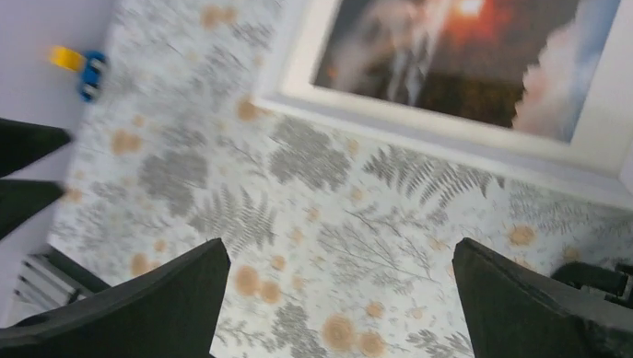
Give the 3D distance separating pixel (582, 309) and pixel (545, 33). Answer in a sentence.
Taking depth into account, pixel (582, 309) and pixel (545, 33) are 40.2 cm apart.
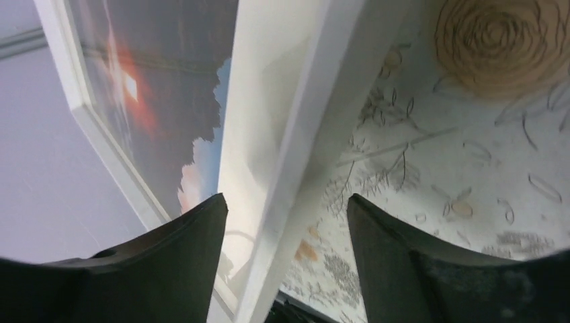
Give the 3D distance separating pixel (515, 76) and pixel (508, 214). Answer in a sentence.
Taking depth into account, pixel (515, 76) and pixel (508, 214) are 5.8 cm apart.
